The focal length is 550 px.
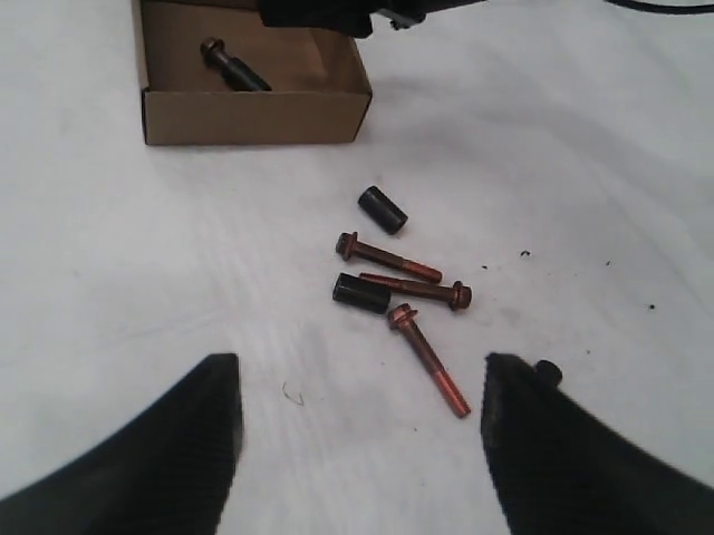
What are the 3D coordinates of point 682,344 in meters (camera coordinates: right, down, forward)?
(0.238, 0.074, 0.408)

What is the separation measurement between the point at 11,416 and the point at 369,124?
308mm

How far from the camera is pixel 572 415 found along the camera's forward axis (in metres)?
0.09

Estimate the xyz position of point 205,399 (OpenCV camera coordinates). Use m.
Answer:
(-0.026, 0.027, 0.095)

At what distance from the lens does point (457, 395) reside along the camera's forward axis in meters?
0.33

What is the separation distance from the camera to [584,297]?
1.337 ft

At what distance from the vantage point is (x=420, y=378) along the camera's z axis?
336 millimetres

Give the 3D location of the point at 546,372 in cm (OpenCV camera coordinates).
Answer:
(11.8, 8.1, 34.9)

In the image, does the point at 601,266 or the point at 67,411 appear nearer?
the point at 67,411

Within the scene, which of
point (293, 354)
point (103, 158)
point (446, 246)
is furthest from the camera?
point (446, 246)

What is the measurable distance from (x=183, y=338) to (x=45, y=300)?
7.6cm

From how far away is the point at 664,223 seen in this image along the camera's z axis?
47.7 cm

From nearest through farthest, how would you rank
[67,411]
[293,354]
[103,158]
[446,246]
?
1. [67,411]
2. [293,354]
3. [103,158]
4. [446,246]

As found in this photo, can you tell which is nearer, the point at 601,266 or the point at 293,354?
the point at 293,354

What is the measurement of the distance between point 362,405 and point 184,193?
0.581 feet

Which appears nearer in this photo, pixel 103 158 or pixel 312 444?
pixel 312 444

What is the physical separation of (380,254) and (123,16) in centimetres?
27.8

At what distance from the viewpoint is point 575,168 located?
0.48 meters

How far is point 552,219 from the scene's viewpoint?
443mm

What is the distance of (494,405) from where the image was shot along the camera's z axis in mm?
110

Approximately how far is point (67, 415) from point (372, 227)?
0.703 ft

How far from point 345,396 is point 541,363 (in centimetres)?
13.1

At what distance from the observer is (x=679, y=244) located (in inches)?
18.41
